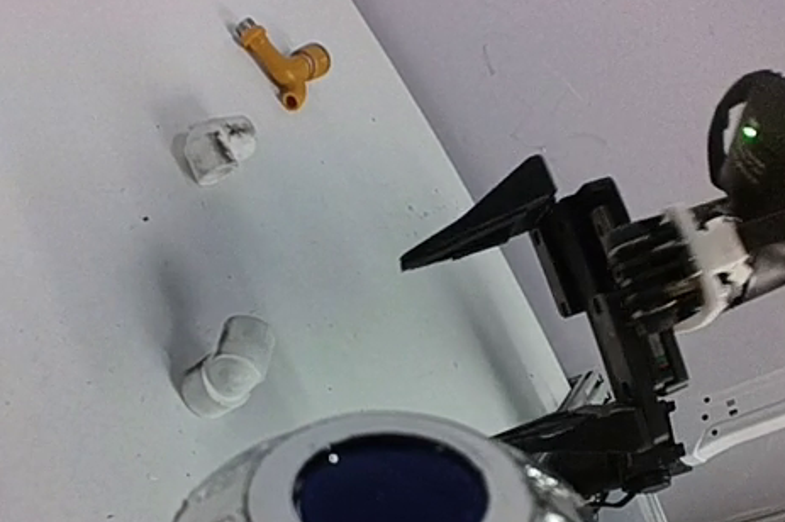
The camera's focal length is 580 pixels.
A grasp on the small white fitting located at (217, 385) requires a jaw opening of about 3.2 centimeters.
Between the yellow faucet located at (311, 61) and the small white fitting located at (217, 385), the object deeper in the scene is the yellow faucet.
